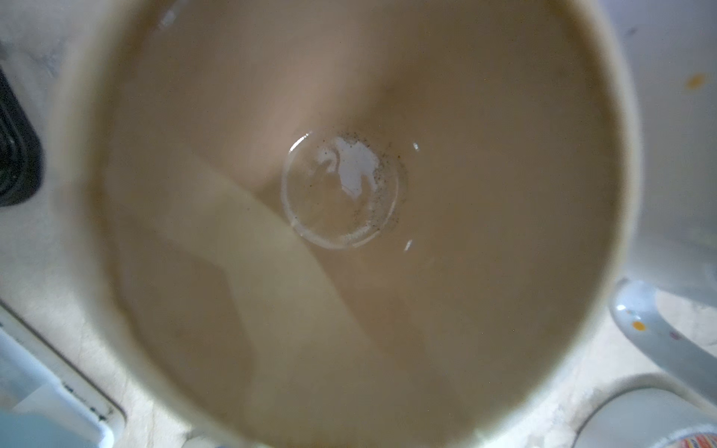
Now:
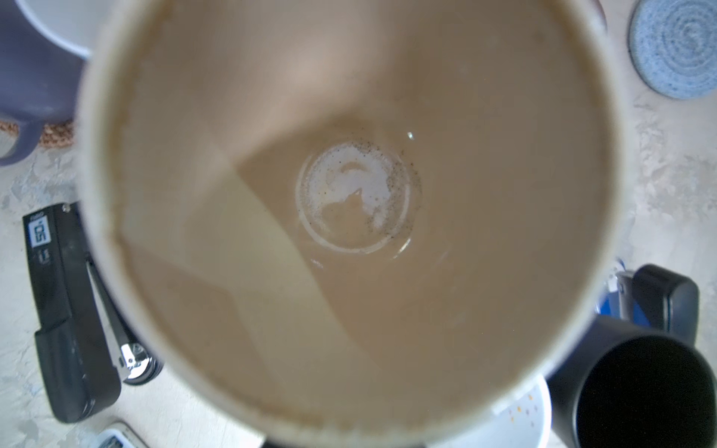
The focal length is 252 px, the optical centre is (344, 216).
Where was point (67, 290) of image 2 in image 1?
out of view
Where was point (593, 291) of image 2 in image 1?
moved
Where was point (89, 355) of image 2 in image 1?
out of view
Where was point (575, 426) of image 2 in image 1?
out of view
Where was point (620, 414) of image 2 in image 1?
out of view
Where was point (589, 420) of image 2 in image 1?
out of view
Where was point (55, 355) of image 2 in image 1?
out of view
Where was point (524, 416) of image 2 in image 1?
out of view
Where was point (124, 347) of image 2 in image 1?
out of view
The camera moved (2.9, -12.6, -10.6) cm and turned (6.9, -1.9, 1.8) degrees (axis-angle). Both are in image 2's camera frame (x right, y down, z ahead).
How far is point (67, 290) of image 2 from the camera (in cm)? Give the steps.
Match in image 1: out of view, so can't triangulate
Estimated depth ≈ 17.7 cm
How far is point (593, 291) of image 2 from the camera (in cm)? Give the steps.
Match in image 1: it moved, so can't triangulate
Estimated depth ≈ 4.2 cm
